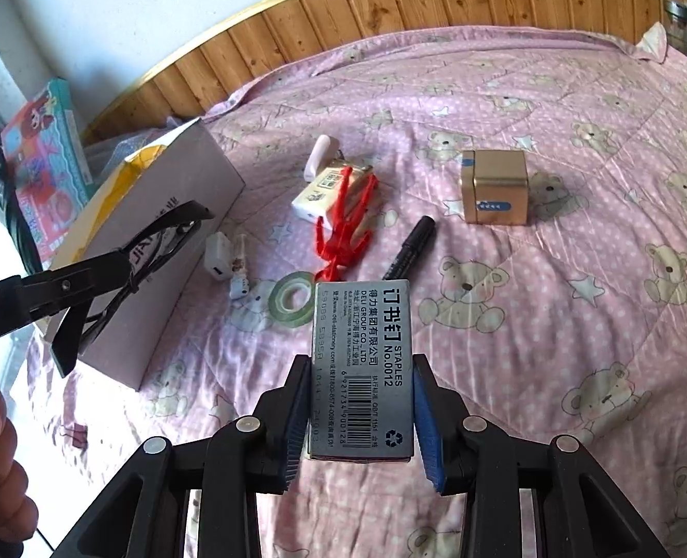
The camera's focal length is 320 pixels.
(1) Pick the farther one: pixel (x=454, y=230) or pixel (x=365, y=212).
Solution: pixel (x=365, y=212)
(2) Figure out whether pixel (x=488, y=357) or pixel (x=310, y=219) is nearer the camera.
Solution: pixel (x=488, y=357)
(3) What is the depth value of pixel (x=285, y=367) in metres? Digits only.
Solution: 0.231
